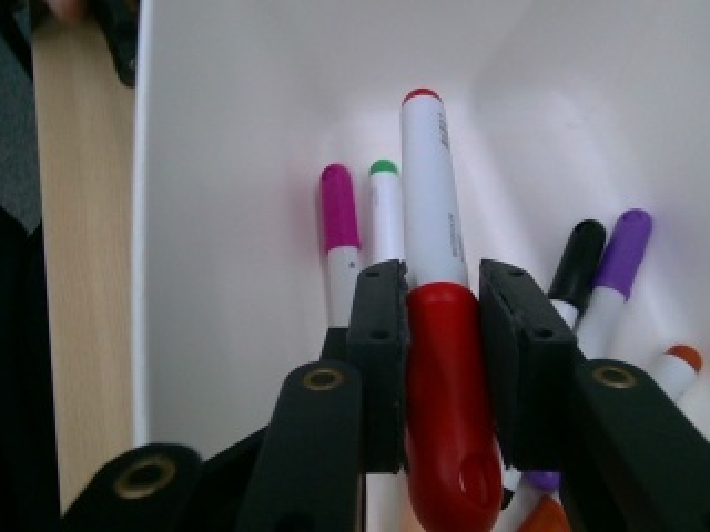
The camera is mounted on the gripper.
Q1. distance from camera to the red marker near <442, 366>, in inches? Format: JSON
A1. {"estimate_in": 3.3}

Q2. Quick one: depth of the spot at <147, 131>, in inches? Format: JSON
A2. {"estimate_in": 3.7}

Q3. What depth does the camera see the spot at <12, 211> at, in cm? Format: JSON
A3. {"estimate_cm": 104.5}

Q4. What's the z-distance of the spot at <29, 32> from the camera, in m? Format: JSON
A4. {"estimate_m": 0.316}

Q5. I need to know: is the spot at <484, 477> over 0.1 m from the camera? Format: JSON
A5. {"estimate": false}

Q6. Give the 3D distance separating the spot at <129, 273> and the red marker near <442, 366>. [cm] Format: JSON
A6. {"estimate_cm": 21.1}

